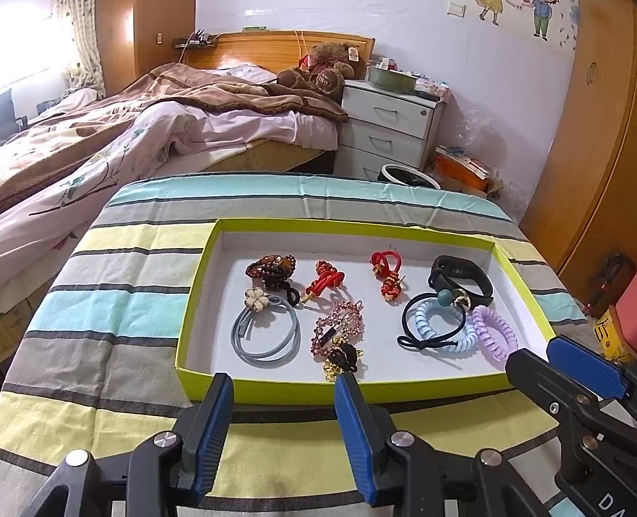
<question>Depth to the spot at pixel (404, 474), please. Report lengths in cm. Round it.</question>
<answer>6</answer>
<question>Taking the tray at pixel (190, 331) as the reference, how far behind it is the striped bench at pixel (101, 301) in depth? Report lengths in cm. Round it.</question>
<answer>3</answer>
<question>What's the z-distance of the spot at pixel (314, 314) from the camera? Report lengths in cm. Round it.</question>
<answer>22</answer>
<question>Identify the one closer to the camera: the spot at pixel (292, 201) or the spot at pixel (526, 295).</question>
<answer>spot at pixel (526, 295)</answer>
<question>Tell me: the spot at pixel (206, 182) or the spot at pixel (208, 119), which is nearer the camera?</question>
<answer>spot at pixel (206, 182)</answer>
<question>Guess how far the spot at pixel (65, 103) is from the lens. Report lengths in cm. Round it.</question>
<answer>152</answer>
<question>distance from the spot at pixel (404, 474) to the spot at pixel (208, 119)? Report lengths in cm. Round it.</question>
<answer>95</answer>
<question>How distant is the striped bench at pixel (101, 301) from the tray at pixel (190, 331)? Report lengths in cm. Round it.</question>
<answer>10</answer>
